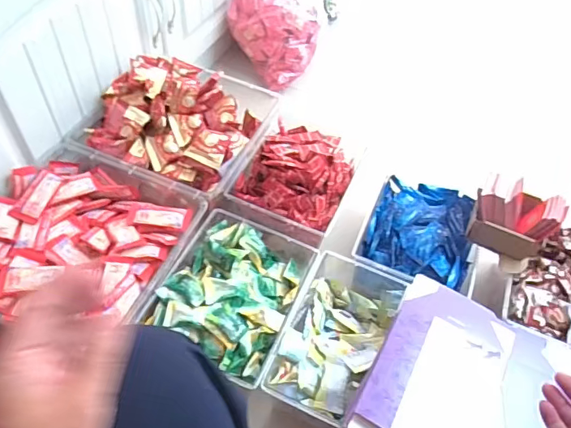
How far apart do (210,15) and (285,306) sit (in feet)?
2.462

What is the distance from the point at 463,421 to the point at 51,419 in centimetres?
48.6

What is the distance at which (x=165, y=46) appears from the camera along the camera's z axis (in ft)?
3.314

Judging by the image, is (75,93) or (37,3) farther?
(75,93)

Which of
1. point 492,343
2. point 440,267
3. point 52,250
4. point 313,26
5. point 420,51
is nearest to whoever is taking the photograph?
point 492,343

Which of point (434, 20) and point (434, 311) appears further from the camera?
point (434, 20)

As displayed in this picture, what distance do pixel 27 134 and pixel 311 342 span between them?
56.1 cm

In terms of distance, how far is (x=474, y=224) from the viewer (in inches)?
30.99

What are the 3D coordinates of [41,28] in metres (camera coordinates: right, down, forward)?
(-0.360, -0.274, 0.698)

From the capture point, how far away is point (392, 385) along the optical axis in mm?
583

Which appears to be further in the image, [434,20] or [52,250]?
[434,20]

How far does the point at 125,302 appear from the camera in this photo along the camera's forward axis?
0.642 m

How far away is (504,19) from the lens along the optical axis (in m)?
1.677

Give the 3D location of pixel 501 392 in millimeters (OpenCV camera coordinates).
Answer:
(276, 228, 603)

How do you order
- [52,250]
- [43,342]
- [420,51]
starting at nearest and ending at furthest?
[43,342], [52,250], [420,51]

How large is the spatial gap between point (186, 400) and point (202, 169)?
0.542m

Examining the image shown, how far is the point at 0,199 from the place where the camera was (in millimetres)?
742

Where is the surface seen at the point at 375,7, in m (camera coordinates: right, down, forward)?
(0.326, -0.750, 1.717)

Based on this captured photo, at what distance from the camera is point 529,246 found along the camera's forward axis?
0.764 m

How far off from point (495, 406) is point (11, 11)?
824 mm

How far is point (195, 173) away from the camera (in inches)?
34.14

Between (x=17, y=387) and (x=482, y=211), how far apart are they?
0.710m

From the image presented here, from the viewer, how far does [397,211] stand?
856 millimetres
